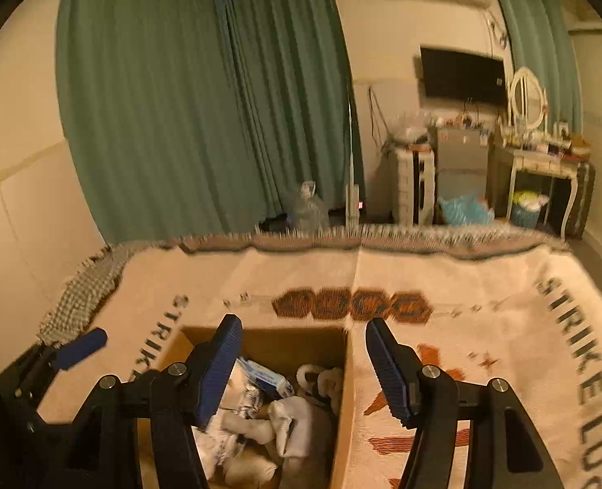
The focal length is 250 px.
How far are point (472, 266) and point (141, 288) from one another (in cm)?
71.1

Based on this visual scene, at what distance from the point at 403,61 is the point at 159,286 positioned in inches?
81.28

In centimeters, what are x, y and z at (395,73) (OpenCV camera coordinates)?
(71.1, -130.9, 150.5)

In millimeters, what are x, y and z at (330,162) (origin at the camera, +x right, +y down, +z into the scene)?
(251, -702, 2082)

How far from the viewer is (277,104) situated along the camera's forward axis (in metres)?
1.896

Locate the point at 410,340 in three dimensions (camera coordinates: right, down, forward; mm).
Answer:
(157, 136, 321)

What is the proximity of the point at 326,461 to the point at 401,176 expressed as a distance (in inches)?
63.76

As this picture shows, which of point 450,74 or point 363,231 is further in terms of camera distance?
point 450,74

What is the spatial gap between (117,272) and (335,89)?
1934 millimetres

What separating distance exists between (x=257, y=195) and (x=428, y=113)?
63.23 inches

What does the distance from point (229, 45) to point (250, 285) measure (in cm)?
213.6

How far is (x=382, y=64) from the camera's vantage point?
1.501m

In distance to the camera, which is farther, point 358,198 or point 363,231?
point 358,198

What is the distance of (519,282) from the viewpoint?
1.036 feet

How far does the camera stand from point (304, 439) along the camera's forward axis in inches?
7.30

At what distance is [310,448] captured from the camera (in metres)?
0.180

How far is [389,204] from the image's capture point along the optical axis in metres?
2.056

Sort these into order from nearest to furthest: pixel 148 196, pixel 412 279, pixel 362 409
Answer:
pixel 362 409
pixel 412 279
pixel 148 196

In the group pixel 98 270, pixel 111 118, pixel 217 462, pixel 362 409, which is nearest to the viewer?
pixel 217 462

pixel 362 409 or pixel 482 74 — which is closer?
pixel 362 409

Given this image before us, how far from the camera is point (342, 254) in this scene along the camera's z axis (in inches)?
19.89

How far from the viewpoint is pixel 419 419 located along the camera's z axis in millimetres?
60

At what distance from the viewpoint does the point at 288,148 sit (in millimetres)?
2090
